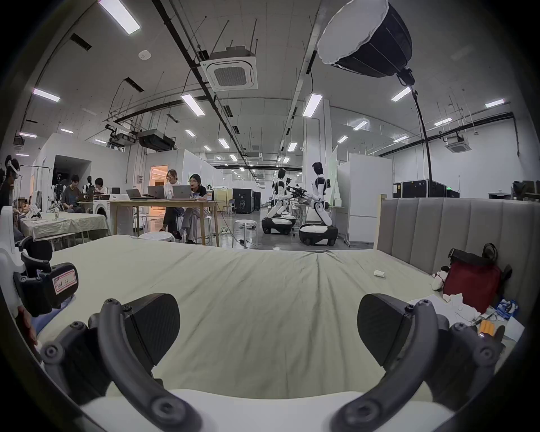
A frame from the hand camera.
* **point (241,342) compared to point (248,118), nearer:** Point (241,342).
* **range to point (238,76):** 7.5 feet.
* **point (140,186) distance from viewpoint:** 19.1 feet.
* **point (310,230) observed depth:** 9.1 feet.
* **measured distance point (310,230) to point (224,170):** 24.1 feet.
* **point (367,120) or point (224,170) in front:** Point (367,120).
